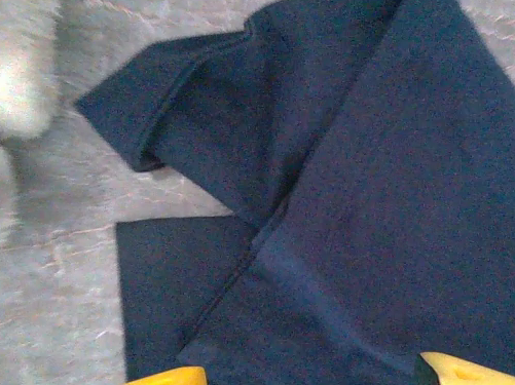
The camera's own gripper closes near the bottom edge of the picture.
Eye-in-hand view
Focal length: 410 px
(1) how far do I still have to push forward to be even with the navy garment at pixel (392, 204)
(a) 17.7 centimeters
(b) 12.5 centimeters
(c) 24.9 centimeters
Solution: (b)
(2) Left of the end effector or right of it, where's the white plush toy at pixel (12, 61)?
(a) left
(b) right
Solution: (a)
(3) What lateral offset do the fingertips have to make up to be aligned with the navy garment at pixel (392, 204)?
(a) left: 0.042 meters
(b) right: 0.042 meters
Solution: (b)
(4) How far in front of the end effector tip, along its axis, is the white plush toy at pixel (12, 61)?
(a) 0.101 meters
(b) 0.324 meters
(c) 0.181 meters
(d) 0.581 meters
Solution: (a)
